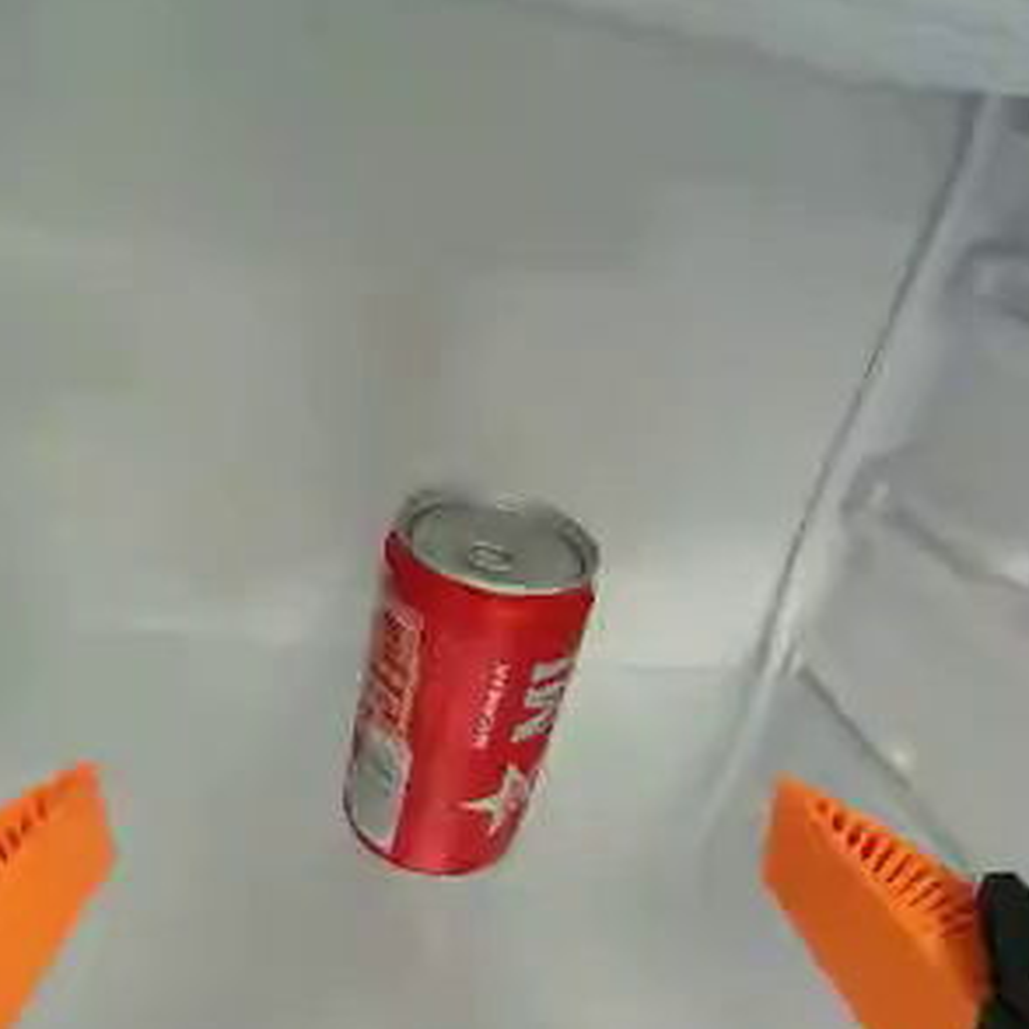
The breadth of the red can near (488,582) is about 55 mm.
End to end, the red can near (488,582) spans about 111 mm.
